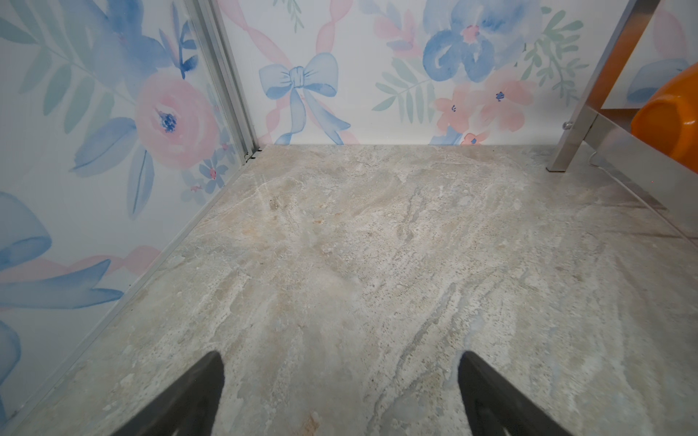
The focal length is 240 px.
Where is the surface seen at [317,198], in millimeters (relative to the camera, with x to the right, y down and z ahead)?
(-35, -30, 326)

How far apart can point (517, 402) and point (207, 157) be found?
47.5cm

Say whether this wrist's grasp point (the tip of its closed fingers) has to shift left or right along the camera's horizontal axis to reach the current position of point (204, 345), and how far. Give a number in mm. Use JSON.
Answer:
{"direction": "left", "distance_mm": 110}

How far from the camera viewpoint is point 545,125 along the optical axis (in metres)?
0.40

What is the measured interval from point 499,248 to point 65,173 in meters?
0.43

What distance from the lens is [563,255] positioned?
230 mm

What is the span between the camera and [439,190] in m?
0.32

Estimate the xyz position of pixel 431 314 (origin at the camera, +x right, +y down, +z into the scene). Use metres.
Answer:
(0.071, 0.069, 0.198)

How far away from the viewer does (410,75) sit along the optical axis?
394mm

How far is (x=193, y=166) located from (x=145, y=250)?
13.9 centimetres

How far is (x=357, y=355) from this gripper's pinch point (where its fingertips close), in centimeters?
9.6

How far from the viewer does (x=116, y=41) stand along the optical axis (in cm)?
27.5

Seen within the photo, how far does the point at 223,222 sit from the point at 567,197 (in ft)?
1.36

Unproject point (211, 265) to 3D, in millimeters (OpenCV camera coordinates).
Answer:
(-138, 41, 256)

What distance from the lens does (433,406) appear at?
15.4cm

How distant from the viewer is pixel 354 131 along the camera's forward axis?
1.515 feet

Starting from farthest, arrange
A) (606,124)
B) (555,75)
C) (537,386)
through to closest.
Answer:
(555,75) > (606,124) > (537,386)

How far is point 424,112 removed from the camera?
16.60 inches

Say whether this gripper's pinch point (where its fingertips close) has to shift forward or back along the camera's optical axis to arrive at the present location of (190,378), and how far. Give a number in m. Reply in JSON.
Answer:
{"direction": "back", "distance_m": 0.017}

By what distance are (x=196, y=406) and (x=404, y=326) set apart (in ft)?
0.50

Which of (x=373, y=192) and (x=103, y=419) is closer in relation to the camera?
(x=103, y=419)

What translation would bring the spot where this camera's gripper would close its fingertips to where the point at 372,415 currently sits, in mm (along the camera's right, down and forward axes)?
(19, 62, 59)

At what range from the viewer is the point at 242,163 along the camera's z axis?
504 millimetres

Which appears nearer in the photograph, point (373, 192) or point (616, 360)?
point (616, 360)

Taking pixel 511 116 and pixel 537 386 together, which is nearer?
pixel 537 386

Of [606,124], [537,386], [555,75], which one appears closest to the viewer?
[537,386]

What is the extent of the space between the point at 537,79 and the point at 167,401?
51.8cm
